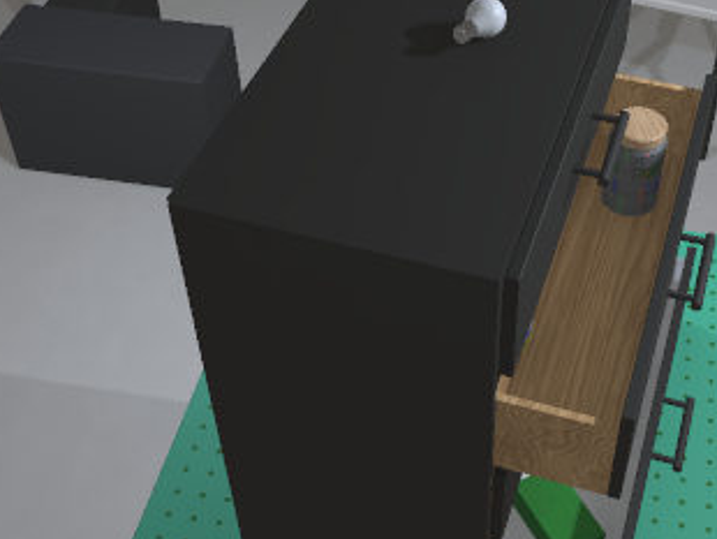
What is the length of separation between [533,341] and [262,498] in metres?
0.33

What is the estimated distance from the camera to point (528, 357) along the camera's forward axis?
1152 mm

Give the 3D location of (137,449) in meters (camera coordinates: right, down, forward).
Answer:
(-0.448, 0.367, 2.444)

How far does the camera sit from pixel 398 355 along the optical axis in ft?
3.19

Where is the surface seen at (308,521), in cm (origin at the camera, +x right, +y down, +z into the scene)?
(-5.0, 26.0, 123.0)

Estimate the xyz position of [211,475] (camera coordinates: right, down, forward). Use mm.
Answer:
(-173, 244, 1417)

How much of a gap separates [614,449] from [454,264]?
0.802ft

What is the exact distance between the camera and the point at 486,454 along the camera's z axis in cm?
103.0

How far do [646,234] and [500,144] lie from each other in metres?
0.36

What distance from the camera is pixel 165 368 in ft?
8.48

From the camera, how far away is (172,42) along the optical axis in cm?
280.0

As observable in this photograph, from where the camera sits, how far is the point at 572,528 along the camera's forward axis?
127.8 cm

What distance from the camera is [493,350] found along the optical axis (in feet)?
3.03

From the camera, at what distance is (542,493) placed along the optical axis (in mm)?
1310

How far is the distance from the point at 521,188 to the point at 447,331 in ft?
0.43

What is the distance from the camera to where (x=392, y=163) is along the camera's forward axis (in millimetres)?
959
